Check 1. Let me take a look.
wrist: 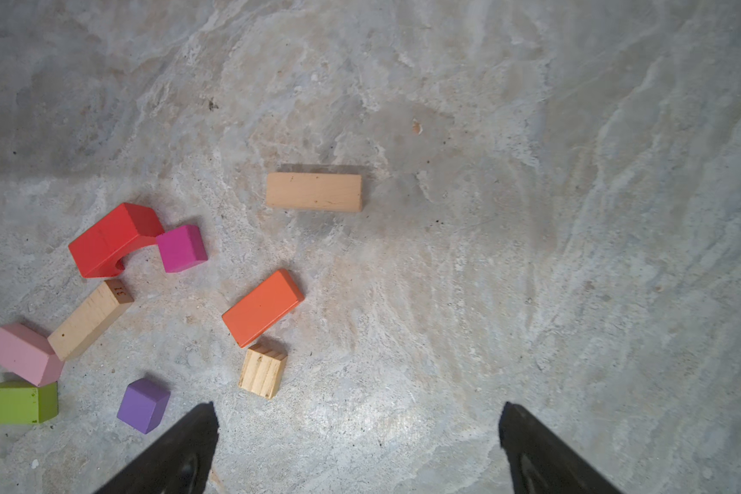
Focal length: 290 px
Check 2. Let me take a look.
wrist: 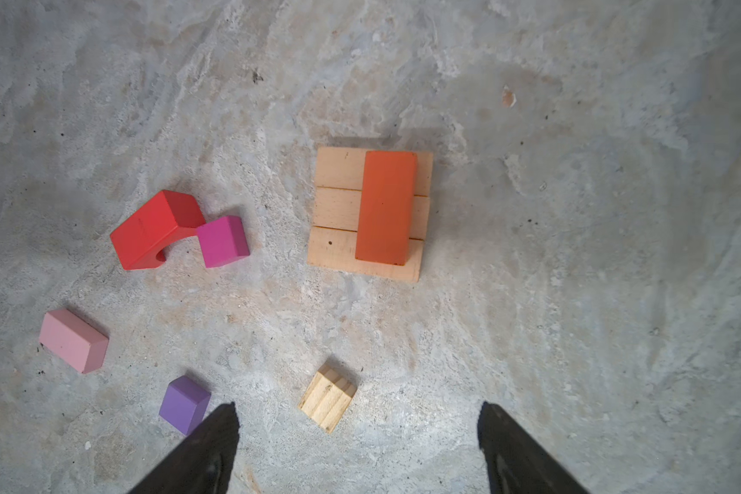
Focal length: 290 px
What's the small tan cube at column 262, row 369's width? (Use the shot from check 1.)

I'd say 31 millimeters.

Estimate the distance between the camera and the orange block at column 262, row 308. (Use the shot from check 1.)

Around 226 millimeters.

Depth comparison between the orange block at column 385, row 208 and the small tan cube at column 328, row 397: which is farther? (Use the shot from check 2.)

My answer is the small tan cube.

